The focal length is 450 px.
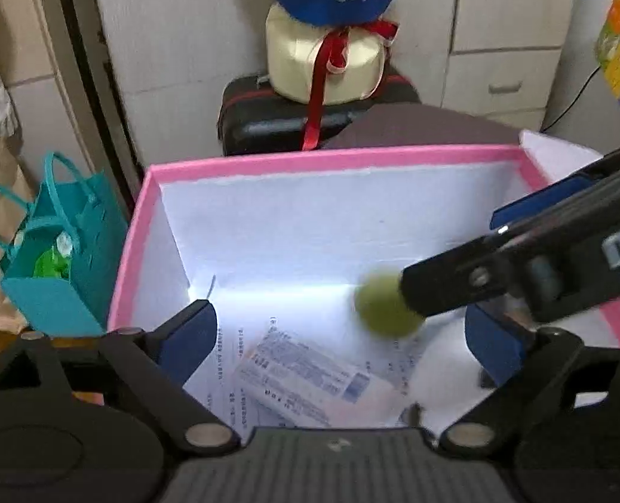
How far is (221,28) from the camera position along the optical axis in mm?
739

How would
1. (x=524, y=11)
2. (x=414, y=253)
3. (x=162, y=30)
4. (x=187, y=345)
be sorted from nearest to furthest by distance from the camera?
(x=187, y=345) → (x=414, y=253) → (x=162, y=30) → (x=524, y=11)

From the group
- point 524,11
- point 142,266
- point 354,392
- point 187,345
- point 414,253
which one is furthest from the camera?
point 524,11

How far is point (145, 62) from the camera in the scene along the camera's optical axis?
751mm

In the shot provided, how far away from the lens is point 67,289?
0.685m

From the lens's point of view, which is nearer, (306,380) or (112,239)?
(306,380)

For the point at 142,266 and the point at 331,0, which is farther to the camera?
the point at 331,0

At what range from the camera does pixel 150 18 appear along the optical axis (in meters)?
0.690

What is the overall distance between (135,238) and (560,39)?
1.117m

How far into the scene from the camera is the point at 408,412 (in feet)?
0.648

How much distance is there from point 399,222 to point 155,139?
2.526 feet

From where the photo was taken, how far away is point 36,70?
31.41 inches

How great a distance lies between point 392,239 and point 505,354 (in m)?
0.162

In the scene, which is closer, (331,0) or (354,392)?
(354,392)

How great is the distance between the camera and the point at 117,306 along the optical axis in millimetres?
159

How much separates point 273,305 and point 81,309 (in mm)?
599

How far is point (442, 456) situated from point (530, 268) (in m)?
0.045

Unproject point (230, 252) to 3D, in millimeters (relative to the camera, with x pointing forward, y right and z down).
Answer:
(263, -47, 1)

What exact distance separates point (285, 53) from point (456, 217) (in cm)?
48.7

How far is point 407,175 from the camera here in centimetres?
22.8

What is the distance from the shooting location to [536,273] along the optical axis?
83 millimetres

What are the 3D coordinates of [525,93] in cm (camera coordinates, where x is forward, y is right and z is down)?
(100.6, 55.9, -40.1)

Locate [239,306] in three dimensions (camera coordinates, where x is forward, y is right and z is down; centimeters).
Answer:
(28.3, -4.5, 3.5)
